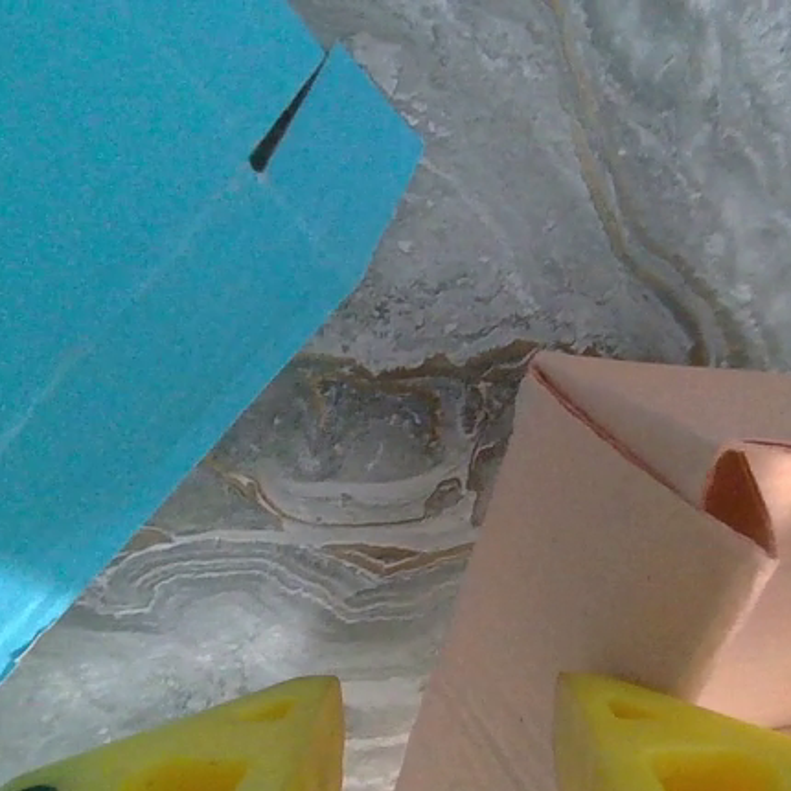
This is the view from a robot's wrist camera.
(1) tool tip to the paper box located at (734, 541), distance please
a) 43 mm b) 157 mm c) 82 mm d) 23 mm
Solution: a)
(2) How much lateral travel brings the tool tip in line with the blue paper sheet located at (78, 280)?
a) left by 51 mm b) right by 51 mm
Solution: a)
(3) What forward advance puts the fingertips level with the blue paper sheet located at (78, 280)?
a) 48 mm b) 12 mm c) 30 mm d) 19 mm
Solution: c)
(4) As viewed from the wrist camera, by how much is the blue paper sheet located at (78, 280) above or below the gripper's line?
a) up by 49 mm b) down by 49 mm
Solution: a)
